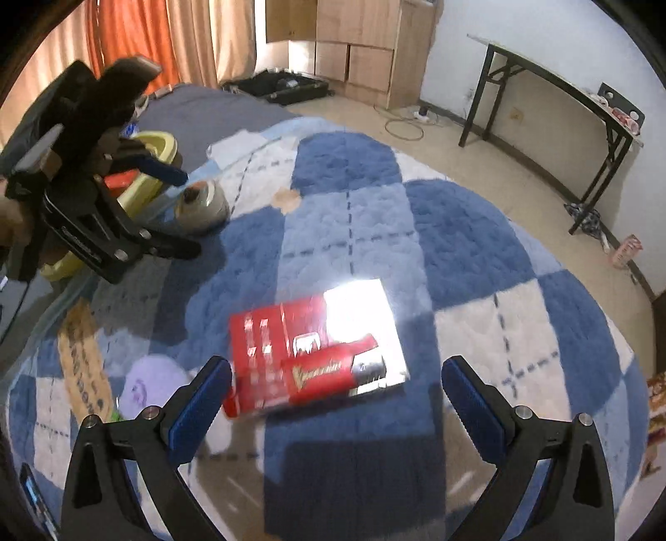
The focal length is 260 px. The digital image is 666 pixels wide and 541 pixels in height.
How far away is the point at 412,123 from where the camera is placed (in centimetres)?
135.1

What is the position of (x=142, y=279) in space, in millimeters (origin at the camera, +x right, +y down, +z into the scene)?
(-159, 2, 178)

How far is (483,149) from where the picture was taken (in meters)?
1.247

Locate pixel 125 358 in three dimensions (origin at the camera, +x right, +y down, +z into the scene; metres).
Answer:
(-0.157, 0.061, 0.144)

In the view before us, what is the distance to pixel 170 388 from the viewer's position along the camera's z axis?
12.5 centimetres

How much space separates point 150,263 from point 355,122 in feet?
4.776

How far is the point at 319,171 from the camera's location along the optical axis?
22.8 cm

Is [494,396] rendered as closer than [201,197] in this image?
Yes

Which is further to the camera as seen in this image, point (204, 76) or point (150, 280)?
point (204, 76)

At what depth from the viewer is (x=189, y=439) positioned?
0.063 meters

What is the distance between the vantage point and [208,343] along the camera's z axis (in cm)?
15.0

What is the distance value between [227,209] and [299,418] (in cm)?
17.1

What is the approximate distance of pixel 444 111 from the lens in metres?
1.468

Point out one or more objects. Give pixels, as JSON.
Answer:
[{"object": "black table", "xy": [556, 80]}, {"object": "tan card", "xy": [83, 354]}]

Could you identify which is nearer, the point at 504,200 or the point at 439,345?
the point at 439,345

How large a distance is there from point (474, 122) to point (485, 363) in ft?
6.059

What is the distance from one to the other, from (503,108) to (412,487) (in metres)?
1.882

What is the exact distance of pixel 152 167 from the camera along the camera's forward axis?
7.12 inches
